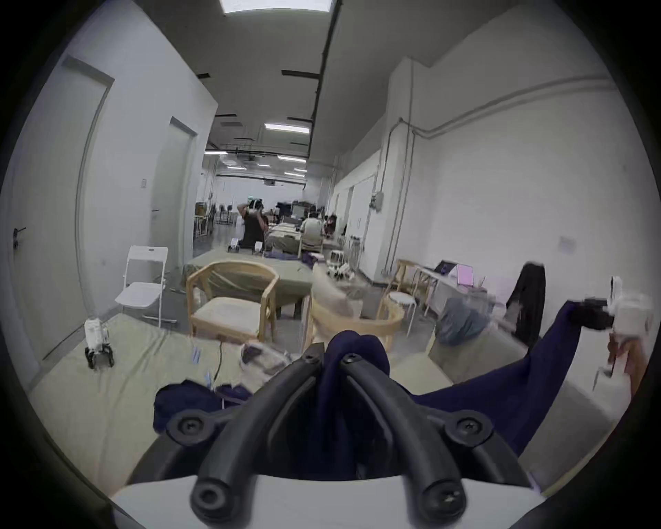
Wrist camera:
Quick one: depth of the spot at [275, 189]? 6.268 m
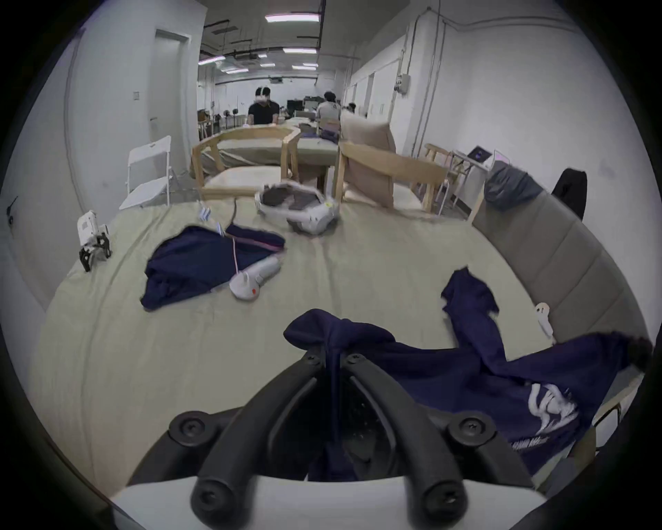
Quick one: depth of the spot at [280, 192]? 0.615 m
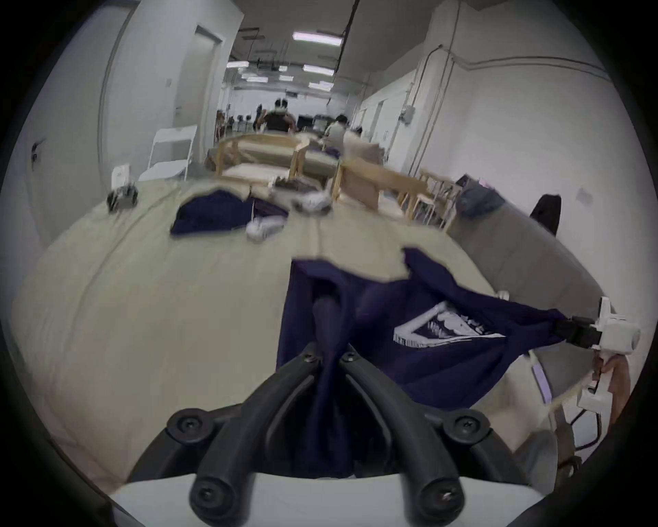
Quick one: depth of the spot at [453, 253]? 0.843 m
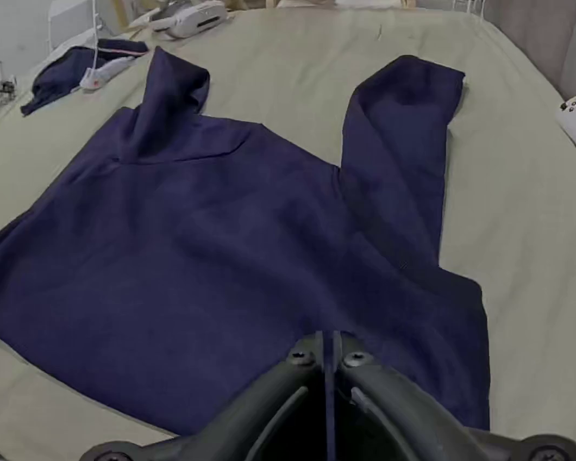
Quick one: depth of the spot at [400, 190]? 0.281 m
